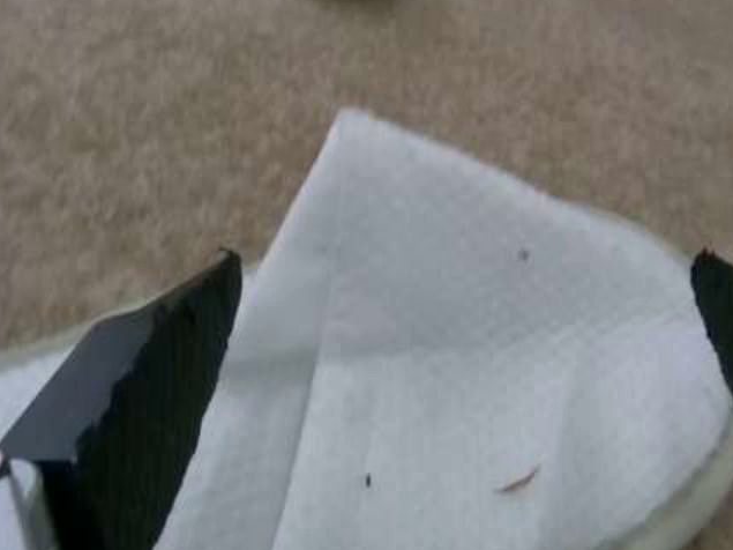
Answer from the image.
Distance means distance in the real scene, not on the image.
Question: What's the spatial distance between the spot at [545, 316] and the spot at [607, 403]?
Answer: I get 28 mm.

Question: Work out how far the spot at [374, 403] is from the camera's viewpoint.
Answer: It's roughly 155 mm from the lens.

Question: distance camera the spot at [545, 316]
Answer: It's 176 mm away.

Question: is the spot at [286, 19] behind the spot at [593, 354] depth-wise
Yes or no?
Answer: Yes.

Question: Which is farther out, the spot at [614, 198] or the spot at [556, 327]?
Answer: I think the spot at [614, 198].

